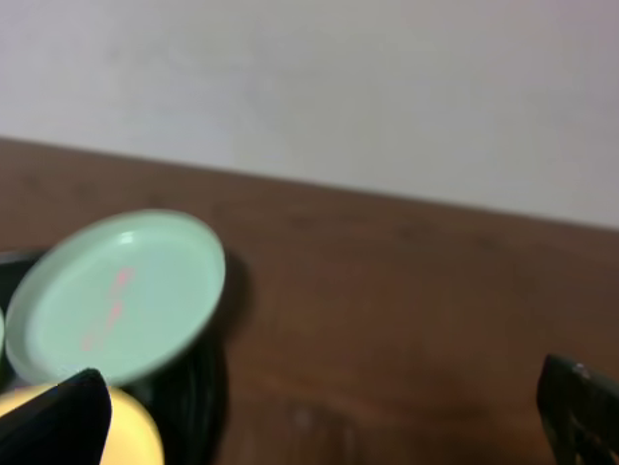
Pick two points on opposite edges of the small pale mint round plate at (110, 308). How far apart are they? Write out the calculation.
Physical size ≈ 17.4 cm
Opposite edges: (14, 298), (219, 298)
Size in the image = 219 − 14 = 205 px
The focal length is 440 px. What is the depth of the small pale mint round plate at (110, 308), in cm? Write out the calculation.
Depth = focal length × physical size / size in the image = 440 × 17.4 / 205 = 37.3 cm
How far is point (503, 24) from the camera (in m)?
0.464
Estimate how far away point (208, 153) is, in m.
0.644
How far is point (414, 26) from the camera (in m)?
0.486
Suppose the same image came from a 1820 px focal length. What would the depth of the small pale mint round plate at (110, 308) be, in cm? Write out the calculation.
Depth = focal length × physical size / size in the image = 1820 × 17.4 / 205 = 154.5 cm
